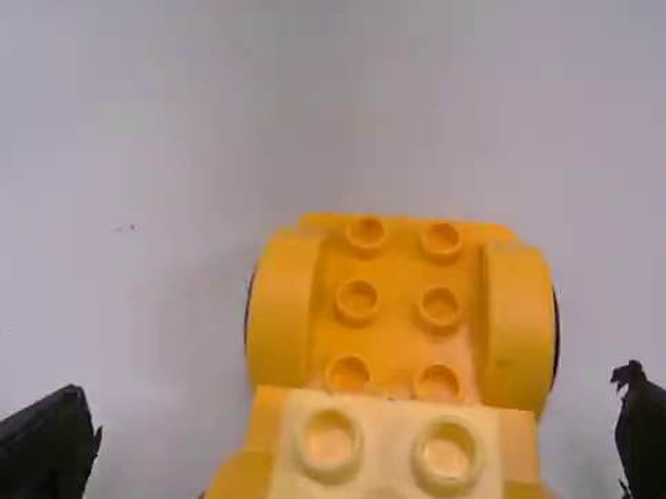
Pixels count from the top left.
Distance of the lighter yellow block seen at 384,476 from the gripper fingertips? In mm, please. 21
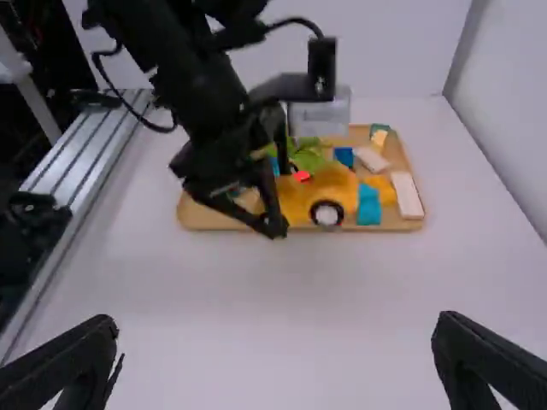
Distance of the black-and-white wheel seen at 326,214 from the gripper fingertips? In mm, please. 402
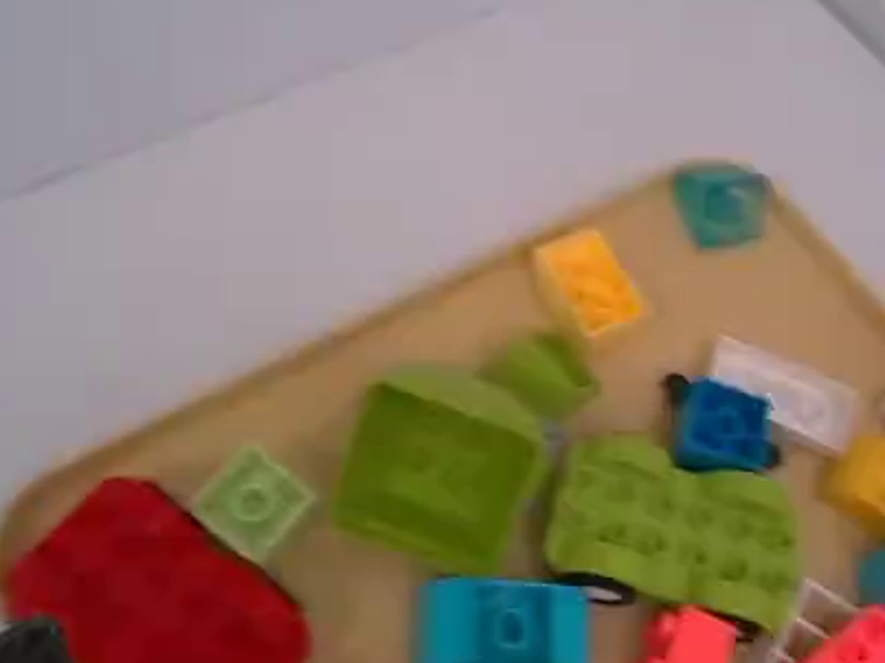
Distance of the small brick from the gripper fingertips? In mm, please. 284
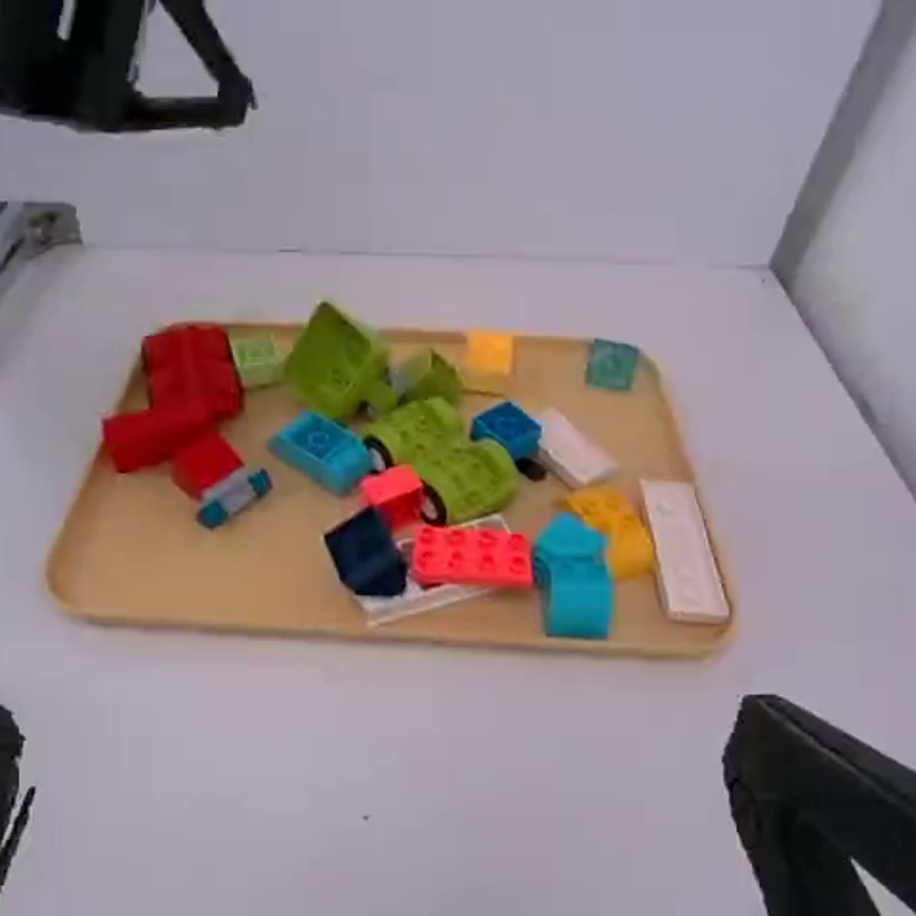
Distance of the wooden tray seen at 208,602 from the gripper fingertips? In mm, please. 329
